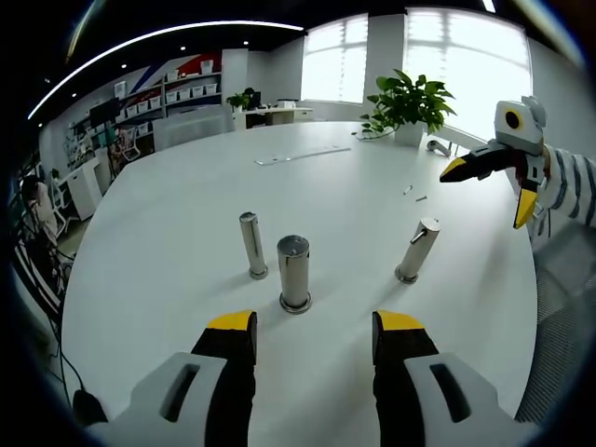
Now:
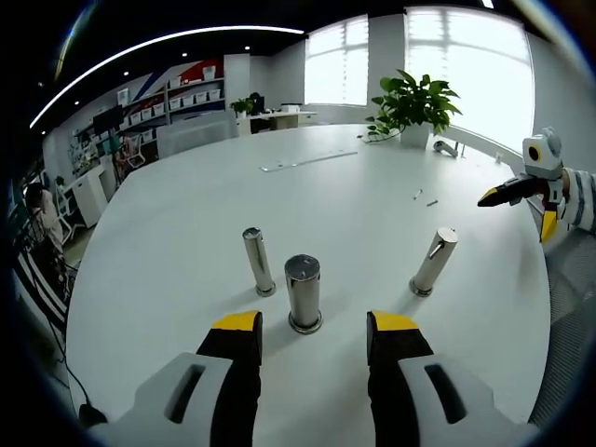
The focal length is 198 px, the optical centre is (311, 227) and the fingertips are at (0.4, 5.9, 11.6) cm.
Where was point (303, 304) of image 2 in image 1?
[294, 284]
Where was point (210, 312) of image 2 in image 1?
[205, 295]
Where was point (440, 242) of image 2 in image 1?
[423, 230]
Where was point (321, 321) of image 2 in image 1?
[310, 302]
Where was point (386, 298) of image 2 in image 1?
[372, 284]
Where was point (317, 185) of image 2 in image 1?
[311, 179]
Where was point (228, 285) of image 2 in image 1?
[223, 269]
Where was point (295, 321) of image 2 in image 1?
[286, 302]
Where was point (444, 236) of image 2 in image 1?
[427, 224]
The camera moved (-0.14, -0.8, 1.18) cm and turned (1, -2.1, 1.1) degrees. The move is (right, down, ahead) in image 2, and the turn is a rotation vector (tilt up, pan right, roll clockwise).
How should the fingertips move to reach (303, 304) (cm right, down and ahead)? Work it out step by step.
Match in image 1: (294, 284)
Lens distortion: too large to triangulate
Depth ~ 11.4 cm
Right of the camera ~ -0.4 cm
Down from the camera ~ 4.6 cm
Offset = (right, down, depth) - fingertips = (-0.4, 4.6, 11.4) - (0.4, 5.9, 11.6) = (-0.8, -1.3, -0.2) cm
Between the fingers? maybe
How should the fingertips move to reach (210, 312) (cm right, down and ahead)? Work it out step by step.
Match in image 1: (205, 295)
Lens distortion: too large to triangulate
Depth ~ 14.2 cm
Right of the camera ~ -8.6 cm
Down from the camera ~ 7.2 cm
Offset = (right, down, depth) - fingertips = (-8.6, 7.2, 14.2) - (0.4, 5.9, 11.6) = (-9.0, 1.3, 2.6) cm
Between the fingers? no
